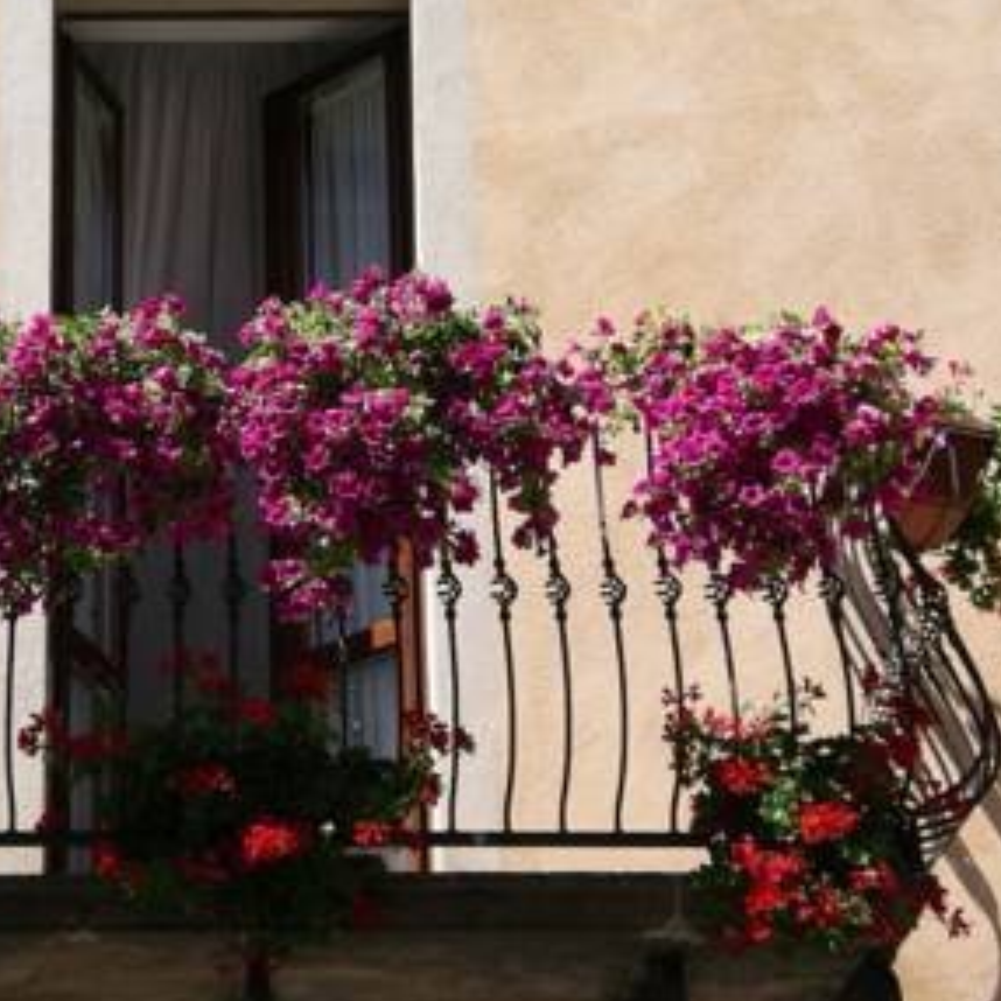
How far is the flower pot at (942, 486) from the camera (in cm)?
793.4
